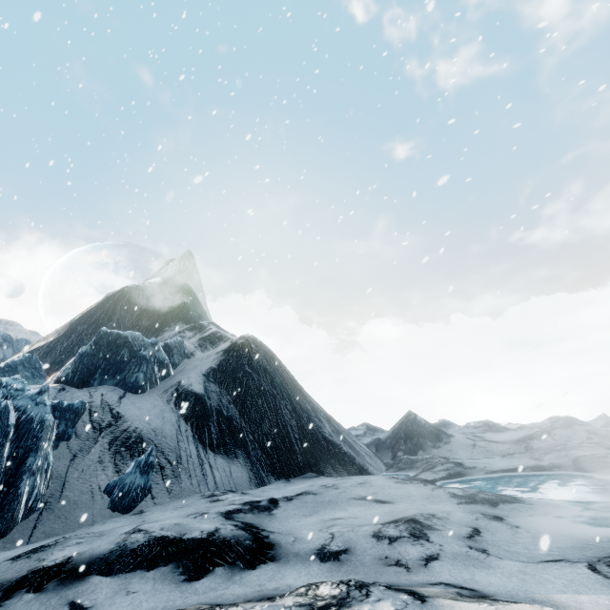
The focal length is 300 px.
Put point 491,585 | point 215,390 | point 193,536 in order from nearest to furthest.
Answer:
point 491,585
point 193,536
point 215,390

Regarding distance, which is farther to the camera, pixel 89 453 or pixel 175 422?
pixel 175 422

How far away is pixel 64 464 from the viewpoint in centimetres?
1205

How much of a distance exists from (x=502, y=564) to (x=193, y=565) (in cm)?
522

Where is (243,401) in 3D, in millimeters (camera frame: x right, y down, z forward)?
(-3808, 5992, 18891)

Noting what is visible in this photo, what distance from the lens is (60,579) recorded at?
5.36 metres

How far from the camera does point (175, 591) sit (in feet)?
15.8

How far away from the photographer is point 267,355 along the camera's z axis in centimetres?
2448

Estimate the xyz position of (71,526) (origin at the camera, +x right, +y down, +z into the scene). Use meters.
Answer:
(-7.46, 7.10, 9.77)

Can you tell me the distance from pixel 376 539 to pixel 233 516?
4.27 m

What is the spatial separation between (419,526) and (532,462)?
508 inches

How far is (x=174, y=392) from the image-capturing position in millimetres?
18250

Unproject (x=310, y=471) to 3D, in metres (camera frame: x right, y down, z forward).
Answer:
(0.29, 9.08, 16.66)

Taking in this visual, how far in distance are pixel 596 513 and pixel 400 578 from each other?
6743 millimetres

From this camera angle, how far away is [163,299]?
133ft

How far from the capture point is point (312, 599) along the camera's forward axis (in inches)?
140

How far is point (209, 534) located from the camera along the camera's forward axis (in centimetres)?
646

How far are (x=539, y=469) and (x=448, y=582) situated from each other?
45.4 ft

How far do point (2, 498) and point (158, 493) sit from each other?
4.55 metres

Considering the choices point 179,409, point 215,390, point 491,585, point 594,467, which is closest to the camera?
point 491,585

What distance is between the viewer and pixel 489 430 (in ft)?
148

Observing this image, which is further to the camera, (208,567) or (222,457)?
(222,457)

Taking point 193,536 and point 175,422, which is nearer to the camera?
point 193,536
